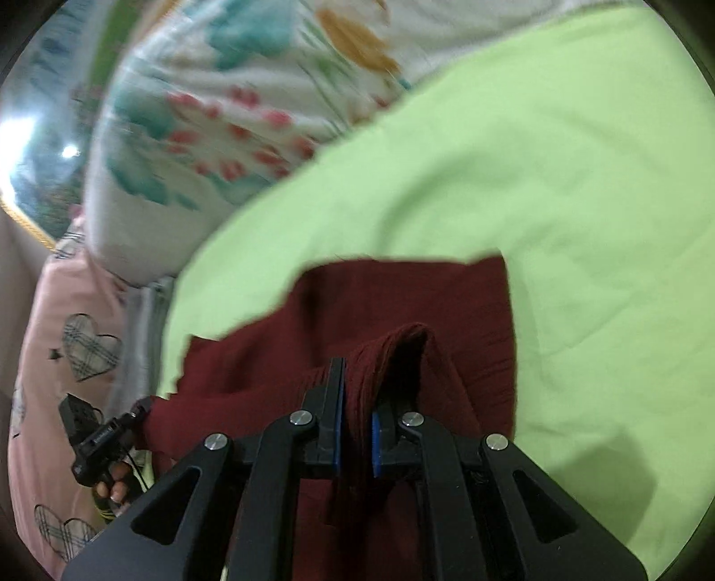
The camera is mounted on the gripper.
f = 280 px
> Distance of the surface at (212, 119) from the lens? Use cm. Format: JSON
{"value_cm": 28.6}
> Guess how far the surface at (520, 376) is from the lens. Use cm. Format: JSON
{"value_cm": 10.5}
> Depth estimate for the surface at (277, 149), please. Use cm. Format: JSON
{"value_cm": 34.1}
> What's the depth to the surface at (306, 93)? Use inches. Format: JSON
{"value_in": 10.8}
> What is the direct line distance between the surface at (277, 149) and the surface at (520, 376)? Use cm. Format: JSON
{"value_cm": 38.6}
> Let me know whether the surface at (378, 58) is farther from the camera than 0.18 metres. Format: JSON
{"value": true}
